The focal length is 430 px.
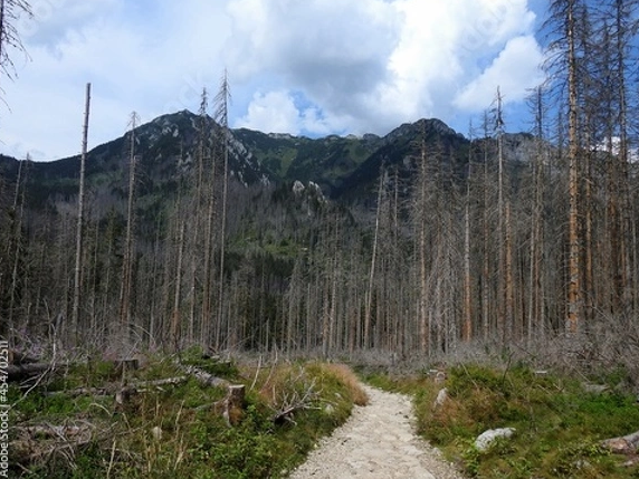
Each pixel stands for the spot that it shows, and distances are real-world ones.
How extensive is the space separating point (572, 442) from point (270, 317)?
67173 mm

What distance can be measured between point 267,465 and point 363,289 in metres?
51.9

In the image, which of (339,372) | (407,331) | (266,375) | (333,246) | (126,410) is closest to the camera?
(126,410)

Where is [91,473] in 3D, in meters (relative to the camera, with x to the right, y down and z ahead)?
(-2.67, 2.75, 5.06)

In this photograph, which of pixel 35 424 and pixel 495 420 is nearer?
pixel 35 424

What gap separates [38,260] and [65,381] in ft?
128

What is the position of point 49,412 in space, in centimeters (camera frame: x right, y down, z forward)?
(-417, 268, 668)

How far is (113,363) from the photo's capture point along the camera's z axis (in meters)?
9.55

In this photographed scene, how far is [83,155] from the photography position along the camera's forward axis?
19373 millimetres

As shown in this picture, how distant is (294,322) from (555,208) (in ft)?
154

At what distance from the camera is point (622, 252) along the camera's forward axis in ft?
65.0

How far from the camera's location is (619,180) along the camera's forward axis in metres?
19.5

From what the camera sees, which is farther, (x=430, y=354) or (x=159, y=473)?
(x=430, y=354)

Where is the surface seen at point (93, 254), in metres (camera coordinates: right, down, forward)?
(-23.53, 1.51, 44.79)

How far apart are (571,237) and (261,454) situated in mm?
10581

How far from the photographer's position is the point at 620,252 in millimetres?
20049

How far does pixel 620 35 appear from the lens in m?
9.98

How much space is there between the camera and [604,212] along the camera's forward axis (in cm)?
2254

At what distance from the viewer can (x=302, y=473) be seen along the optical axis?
6.78 m

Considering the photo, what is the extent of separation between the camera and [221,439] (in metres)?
6.92

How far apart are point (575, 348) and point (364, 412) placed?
5.55 m

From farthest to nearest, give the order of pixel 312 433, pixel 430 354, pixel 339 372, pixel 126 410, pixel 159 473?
pixel 430 354
pixel 339 372
pixel 312 433
pixel 126 410
pixel 159 473

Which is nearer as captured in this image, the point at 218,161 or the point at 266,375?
the point at 266,375
